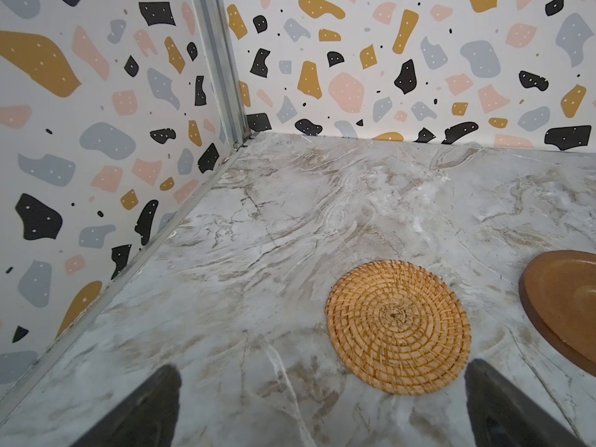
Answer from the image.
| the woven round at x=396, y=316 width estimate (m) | 0.104 |
